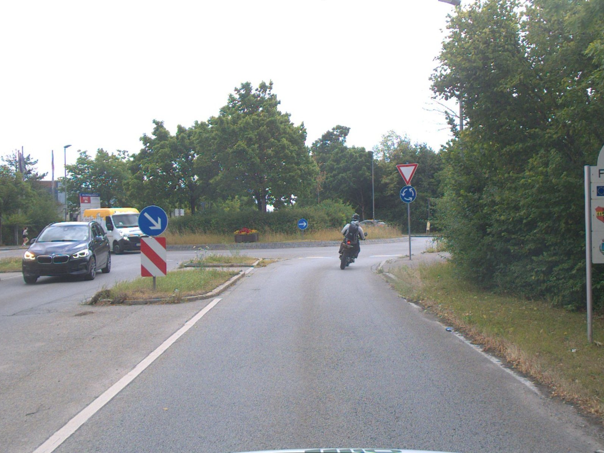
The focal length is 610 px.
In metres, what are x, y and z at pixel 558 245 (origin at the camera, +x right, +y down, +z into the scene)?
(4.41, 0.31, 10.34)

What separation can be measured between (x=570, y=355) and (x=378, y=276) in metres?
10.2

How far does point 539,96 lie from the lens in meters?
10.5

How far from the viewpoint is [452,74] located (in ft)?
39.8

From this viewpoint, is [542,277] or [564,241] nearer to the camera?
[564,241]

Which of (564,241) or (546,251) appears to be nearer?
(564,241)

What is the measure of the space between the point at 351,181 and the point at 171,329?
55955 mm

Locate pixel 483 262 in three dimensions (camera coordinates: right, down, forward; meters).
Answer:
(3.78, 0.71, 12.60)

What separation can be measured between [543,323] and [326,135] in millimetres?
71867

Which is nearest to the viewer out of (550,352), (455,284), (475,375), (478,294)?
(475,375)

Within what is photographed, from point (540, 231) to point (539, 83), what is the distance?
2646 millimetres

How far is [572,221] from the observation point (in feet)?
30.6

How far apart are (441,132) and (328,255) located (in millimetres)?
12797

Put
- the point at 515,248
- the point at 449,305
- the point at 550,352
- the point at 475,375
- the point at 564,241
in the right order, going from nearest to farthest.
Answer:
the point at 475,375 → the point at 550,352 → the point at 564,241 → the point at 449,305 → the point at 515,248

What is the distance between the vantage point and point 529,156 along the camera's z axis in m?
11.7

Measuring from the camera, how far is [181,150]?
4093 centimetres

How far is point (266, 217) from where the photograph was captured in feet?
126

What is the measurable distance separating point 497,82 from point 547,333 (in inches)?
181

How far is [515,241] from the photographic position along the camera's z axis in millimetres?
11809

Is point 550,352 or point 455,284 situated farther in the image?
point 455,284

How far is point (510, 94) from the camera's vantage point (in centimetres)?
1094

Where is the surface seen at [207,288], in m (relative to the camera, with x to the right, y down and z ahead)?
(-2.08, 1.30, 13.43)

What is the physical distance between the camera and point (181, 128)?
42.8m
